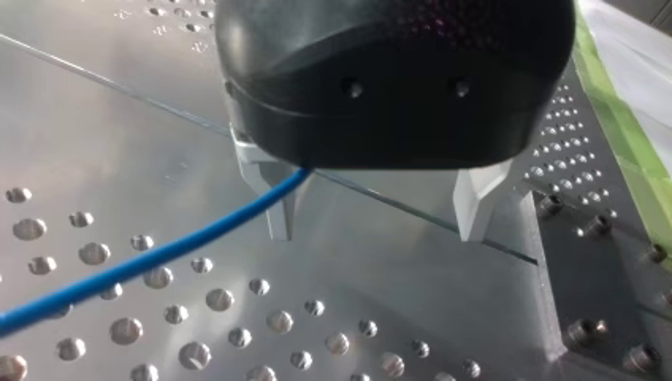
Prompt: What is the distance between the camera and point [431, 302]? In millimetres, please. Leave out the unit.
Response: 186

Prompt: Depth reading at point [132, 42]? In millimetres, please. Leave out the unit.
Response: 228

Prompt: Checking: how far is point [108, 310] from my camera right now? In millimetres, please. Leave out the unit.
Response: 138

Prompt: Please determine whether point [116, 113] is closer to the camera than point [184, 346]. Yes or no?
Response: no

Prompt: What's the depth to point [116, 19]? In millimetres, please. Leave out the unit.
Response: 236

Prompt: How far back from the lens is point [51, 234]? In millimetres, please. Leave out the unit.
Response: 147

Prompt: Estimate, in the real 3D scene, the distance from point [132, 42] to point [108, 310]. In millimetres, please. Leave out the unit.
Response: 143

